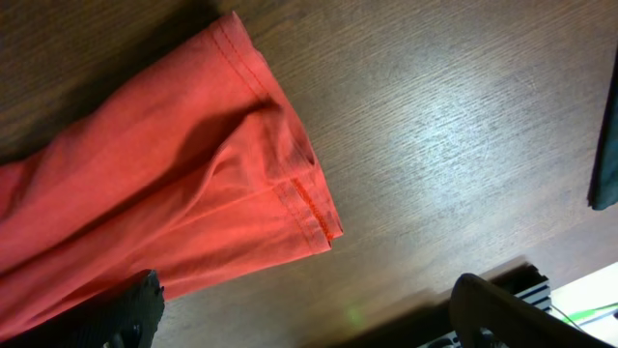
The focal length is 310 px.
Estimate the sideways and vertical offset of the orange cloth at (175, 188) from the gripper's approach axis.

86 millimetres left; 23 millimetres down.

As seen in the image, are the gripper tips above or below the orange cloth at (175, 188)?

Below.

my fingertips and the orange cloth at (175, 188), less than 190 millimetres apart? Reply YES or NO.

YES.

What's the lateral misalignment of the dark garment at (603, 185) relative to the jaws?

275 millimetres right.

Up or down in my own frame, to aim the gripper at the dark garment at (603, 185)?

Down.

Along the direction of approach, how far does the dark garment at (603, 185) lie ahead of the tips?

Approximately 187 millimetres.

